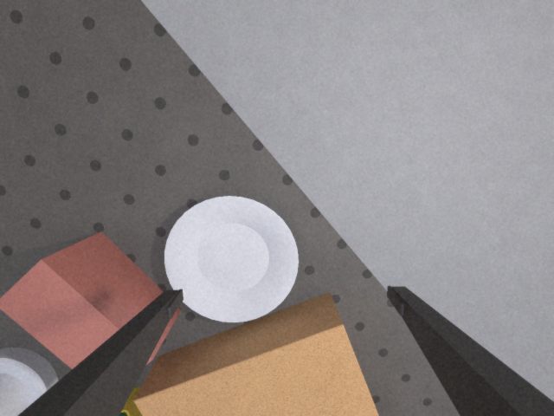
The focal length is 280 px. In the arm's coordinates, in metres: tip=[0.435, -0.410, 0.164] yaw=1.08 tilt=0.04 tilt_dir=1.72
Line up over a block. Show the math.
Block: pixel (80, 298)
Going straight down, the gripper lands at: (277, 209)
Error right in the picture: about -0.164 m
Error up in the picture: about -0.054 m
Picture right, in the arm's axes = (cos(yaw), sin(yaw)) = (cos(1.08), sin(1.08)) = (0.471, 0.882)
Picture up, in the arm's axes = (-sin(yaw), cos(yaw)) = (-0.882, 0.471)
Move = error right * picture right + error up * picture up = -0.164 * (0.471, 0.882) + (-0.054) * (-0.882, 0.471) = (-0.030, -0.170) m
New position = tip + move = (0.435, -0.410) + (-0.030, -0.170) = (0.405, -0.580) m
Distance to move = sqrt((-0.030)^2 + (-0.170)^2) = 0.173 m
Already lined up (within 0.02 m)? 0.173 >= 0.02, so no
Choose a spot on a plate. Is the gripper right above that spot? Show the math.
Plate: pixel (231, 258)
Going straight down, the gripper lands at: (277, 209)
Error right in the picture: about -0.051 m
Error up in the picture: about -0.052 m
Picture right, in the arm's axes = (cos(yaw), sin(yaw)) = (cos(1.08), sin(1.08)) = (0.471, 0.882)
Picture up, in the arm's axes = (-sin(yaw), cos(yaw)) = (-0.882, 0.471)
Move = error right * picture right + error up * picture up = -0.051 * (0.471, 0.882) + (-0.052) * (-0.882, 0.471) = (0.022, -0.069) m
New position = tip + move = (0.435, -0.410) + (0.022, -0.069) = (0.457, -0.479) m
Distance to move = sqrt(0.022^2 + (-0.069)^2) = 0.072 m
Lined up (within 0.02 m)? 0.072 >= 0.02, so no
